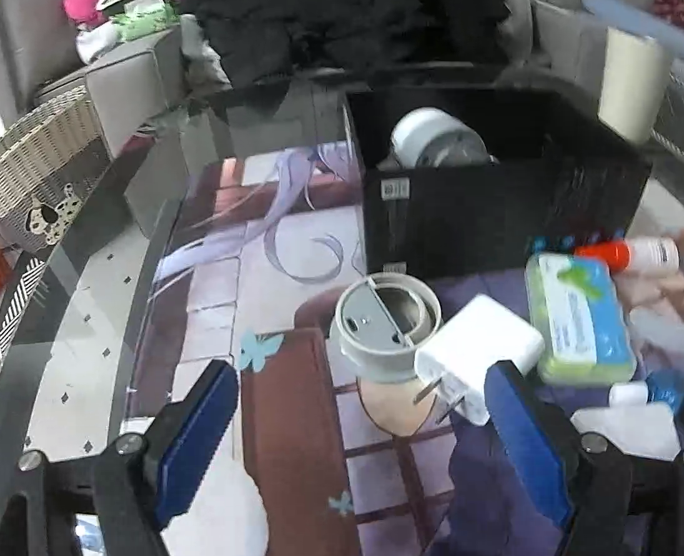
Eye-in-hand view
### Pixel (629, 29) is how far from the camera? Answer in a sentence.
Pixel (629, 29) is at a depth of 82.8 cm.

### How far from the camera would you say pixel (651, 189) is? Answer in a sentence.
Measured from the camera, pixel (651, 189) is 26.6 cm away.

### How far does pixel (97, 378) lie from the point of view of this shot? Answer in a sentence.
From the lens, pixel (97, 378) is about 18.4 cm away.

